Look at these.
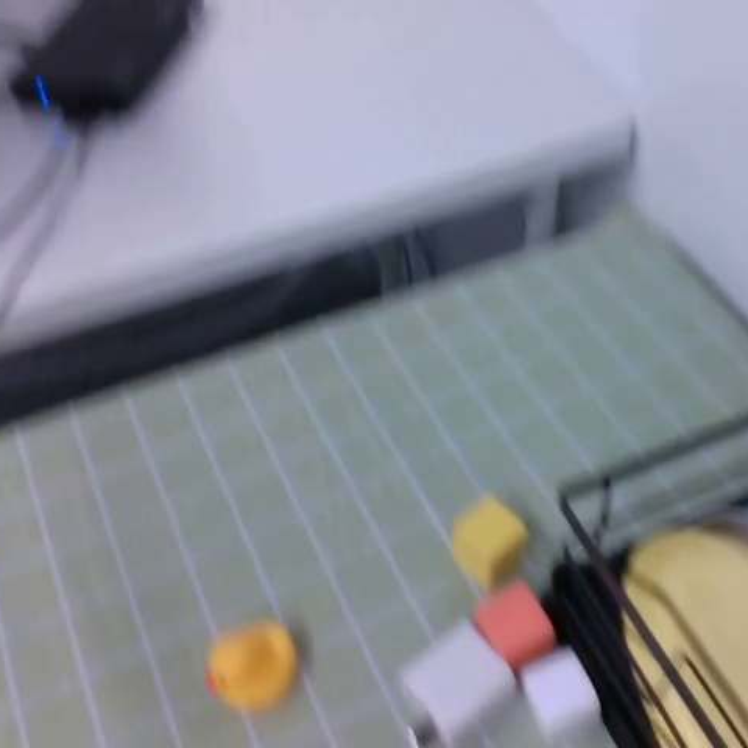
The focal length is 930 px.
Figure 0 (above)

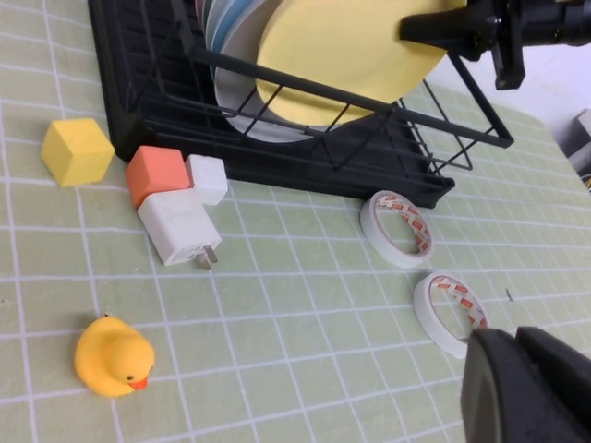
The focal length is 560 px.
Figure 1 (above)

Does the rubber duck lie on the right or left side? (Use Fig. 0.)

left

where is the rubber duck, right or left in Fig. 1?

left

